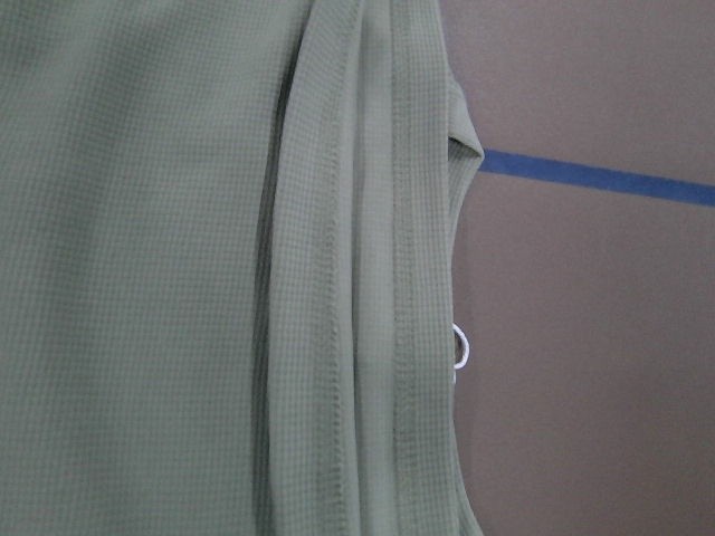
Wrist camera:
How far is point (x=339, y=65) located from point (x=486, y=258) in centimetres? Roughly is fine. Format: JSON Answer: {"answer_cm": 9}
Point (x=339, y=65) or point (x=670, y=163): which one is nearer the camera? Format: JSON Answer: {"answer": "point (x=339, y=65)"}
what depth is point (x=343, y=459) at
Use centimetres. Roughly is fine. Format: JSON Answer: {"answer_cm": 17}
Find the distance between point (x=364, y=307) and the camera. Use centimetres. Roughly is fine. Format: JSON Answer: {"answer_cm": 18}
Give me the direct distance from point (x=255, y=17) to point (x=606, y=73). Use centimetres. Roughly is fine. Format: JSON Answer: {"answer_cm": 16}
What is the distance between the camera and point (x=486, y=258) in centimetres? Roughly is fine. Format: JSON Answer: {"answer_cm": 20}
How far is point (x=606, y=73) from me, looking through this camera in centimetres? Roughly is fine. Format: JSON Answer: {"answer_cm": 24}
